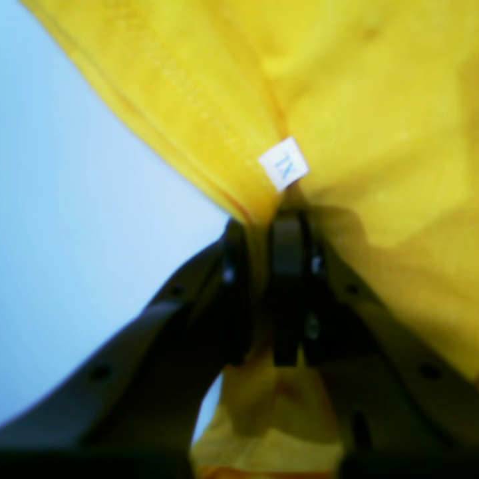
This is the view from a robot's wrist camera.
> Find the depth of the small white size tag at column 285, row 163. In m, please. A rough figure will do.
0.11 m
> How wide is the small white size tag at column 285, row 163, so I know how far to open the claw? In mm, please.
12 mm
